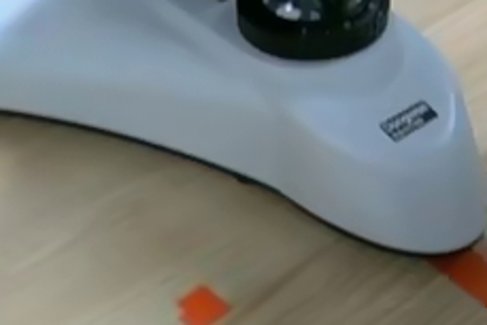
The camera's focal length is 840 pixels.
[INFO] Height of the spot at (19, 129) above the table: 0.0 inches
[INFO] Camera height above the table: 11.0 inches
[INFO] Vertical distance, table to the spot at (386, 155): 2.1 inches
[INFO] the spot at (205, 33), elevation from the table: 2.8 inches
